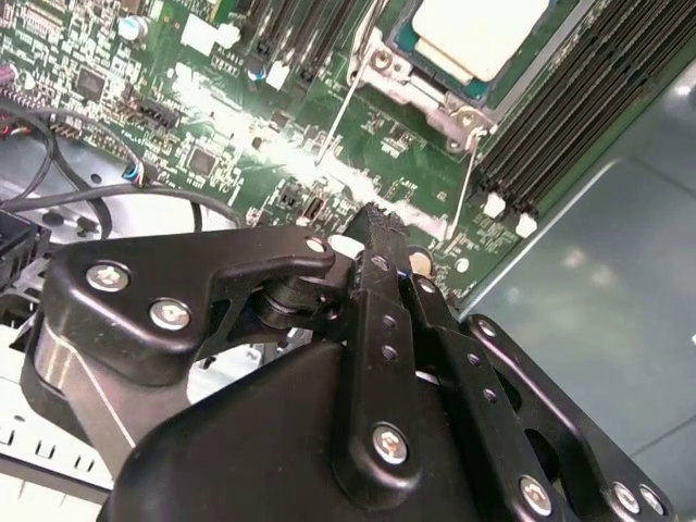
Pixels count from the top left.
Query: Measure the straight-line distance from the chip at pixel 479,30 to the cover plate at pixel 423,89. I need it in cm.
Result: The distance of the chip at pixel 479,30 from the cover plate at pixel 423,89 is about 3.1 centimetres.
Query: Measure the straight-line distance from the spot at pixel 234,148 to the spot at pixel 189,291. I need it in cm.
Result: The distance of the spot at pixel 234,148 from the spot at pixel 189,291 is about 14.9 centimetres.
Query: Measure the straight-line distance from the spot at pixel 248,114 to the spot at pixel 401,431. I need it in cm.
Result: The distance of the spot at pixel 248,114 from the spot at pixel 401,431 is about 17.4 centimetres.
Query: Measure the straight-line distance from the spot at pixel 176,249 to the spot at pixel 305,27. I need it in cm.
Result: The distance of the spot at pixel 176,249 from the spot at pixel 305,27 is about 13.4 centimetres.
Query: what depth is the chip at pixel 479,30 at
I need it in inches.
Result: Along the camera's viewing axis, the chip at pixel 479,30 is 6.8 inches out.
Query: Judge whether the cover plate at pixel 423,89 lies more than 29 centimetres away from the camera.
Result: no
